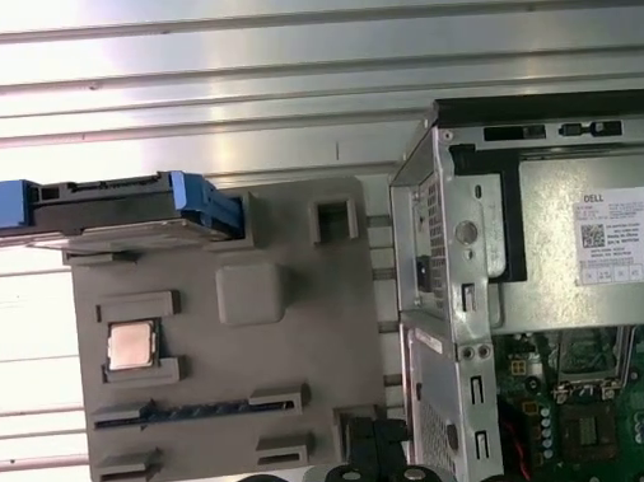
Distance of the surface at (23, 18) relative to the surface at (332, 253)? (in inches) Digits only. 11.8
Is the surface at (306, 150) at less than 10 inches from the camera? No
Give the depth of the surface at (297, 38) relative to the camera. (in inches) Digits only. 15.3
I'd like the distance from the camera to the surface at (23, 18). (in inches) Digits only. 15.5
